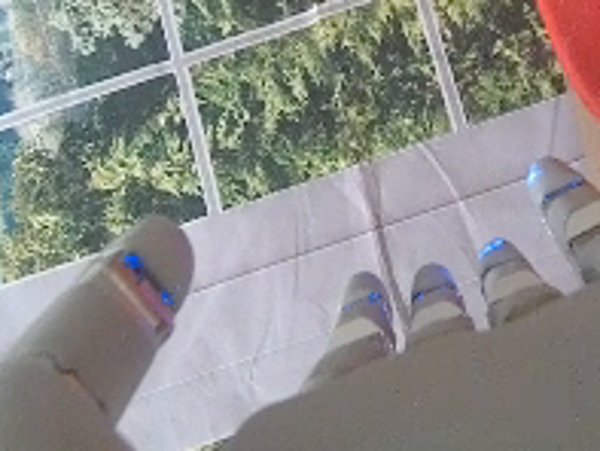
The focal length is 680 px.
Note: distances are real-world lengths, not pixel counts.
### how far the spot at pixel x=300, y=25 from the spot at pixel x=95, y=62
Roughly 0.163 meters

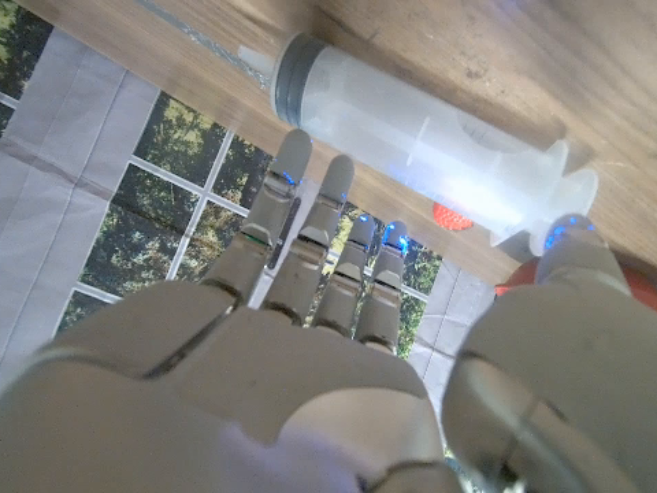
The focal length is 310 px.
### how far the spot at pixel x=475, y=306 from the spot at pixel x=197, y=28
Roughly 0.610 meters

